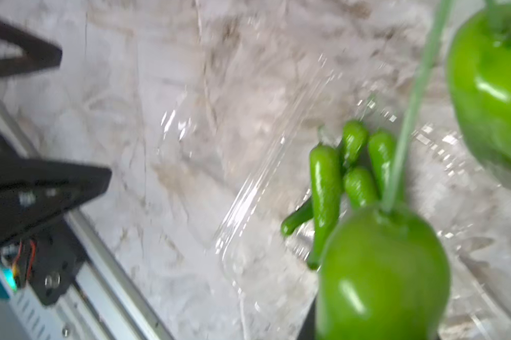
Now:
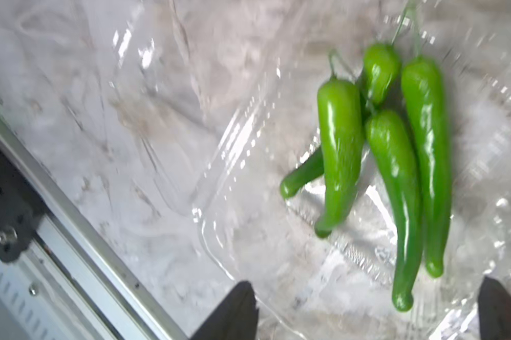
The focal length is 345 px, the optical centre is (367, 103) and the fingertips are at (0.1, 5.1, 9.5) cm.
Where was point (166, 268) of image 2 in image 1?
[184, 305]
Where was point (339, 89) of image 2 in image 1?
[324, 152]
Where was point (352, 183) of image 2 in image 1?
[333, 222]
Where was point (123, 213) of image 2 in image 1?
[152, 257]
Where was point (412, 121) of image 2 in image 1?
[376, 174]
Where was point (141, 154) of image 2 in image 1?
[172, 207]
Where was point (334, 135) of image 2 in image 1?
[319, 184]
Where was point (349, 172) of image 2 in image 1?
[331, 212]
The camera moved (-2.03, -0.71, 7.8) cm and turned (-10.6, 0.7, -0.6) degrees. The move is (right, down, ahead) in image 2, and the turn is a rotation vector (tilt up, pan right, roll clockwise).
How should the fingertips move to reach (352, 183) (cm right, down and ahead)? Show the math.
Same point in image 1: (333, 222)
Lens distortion: small, but non-square pixels can throw off triangulation
Depth ≈ 17.5 cm
Right of the camera ≈ -0.8 cm
Down from the camera ≈ 3.8 cm
Offset = (right, down, depth) − fingertips = (-0.8, 3.8, 17.5) − (0.1, 5.1, 9.5) = (-0.9, -1.3, 8.0) cm
Would closing now pinch that exact spot? no
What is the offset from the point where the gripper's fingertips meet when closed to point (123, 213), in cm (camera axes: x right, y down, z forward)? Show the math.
Same point in image 1: (152, 257)
Lens distortion: small
Corrected for the turn = (152, 257) rotated by (10.6, -0.7, 0.6) degrees = (158, 184)
Shift in x = 158 − 123 = 35 px
Pixels from centre = 158 − 367 = -209 px
Depth = (focal length × move right − pixels from centre × move ahead) ÷ shift = (345 × (-2.03) − (-209) × 7.8) ÷ 35 = (-700.35 − (-1630.2)) ÷ 35 = 929.85 ÷ 35 = 26.6 cm
Right of the camera ≈ -18.9 cm
Down from the camera ≈ 8.0 cm
Offset = (right, down, depth) − fingertips = (-18.9, 8.0, 26.6) − (0.1, 5.1, 9.5) = (-19.0, 2.9, 17.1) cm
Would closing now pinch that exact spot? no
